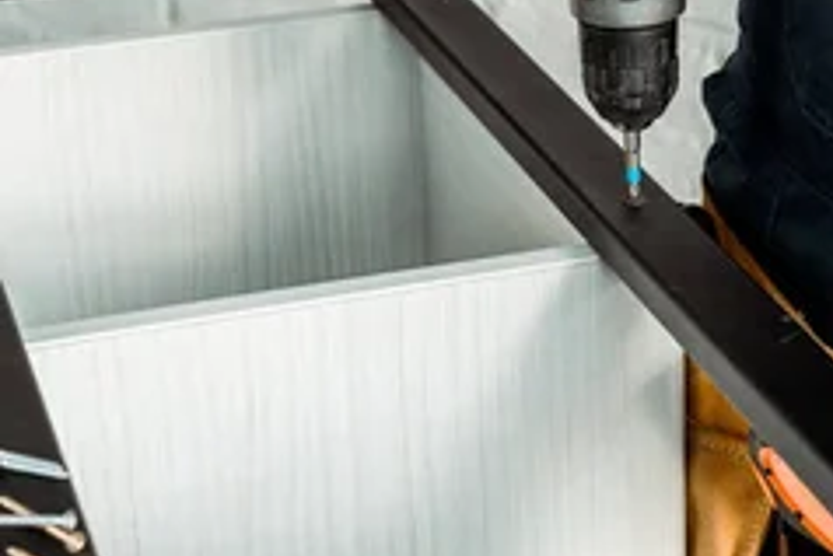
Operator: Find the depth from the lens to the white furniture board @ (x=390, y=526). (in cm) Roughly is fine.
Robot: Estimated at 167 cm.
